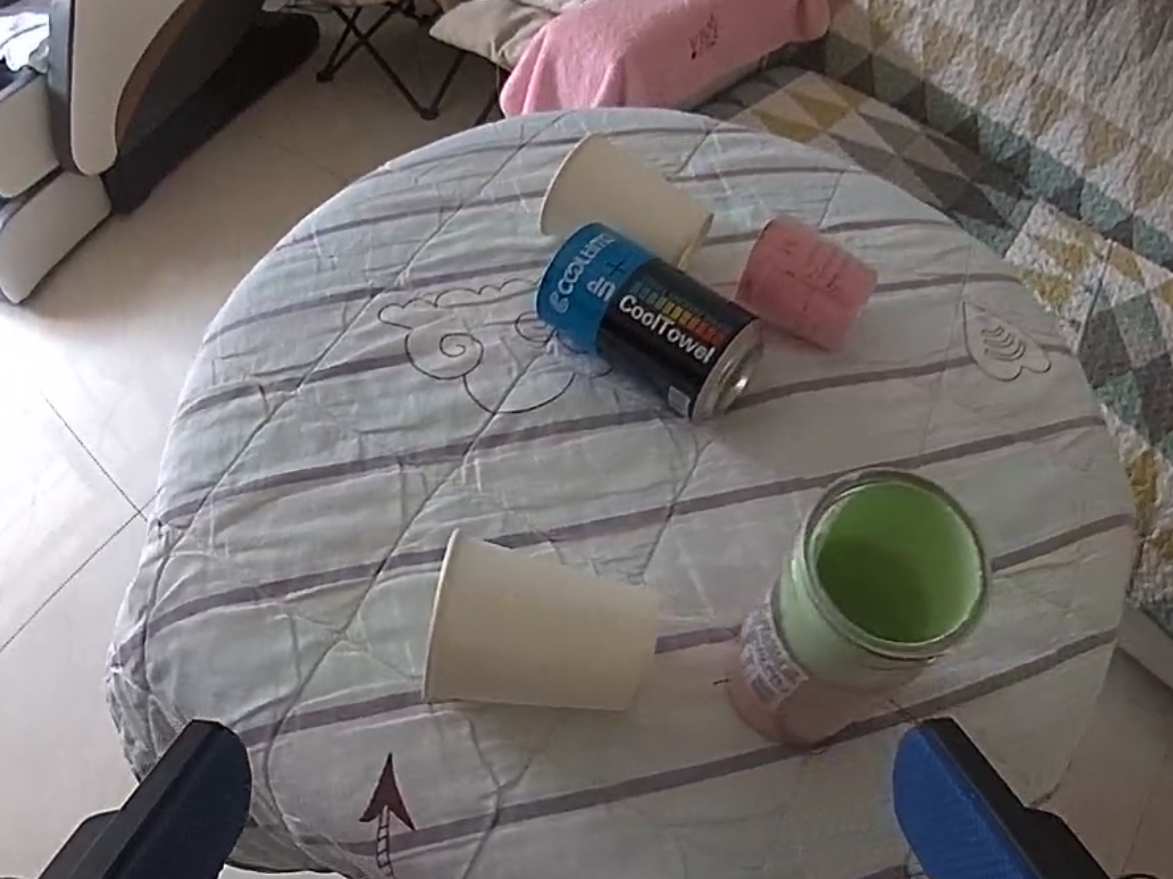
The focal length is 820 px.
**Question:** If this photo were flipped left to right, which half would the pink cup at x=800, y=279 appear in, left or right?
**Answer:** Left

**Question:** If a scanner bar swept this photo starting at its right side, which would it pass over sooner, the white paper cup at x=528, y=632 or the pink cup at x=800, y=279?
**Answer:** The pink cup

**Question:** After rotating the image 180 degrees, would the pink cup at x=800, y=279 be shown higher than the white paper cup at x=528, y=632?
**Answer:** No

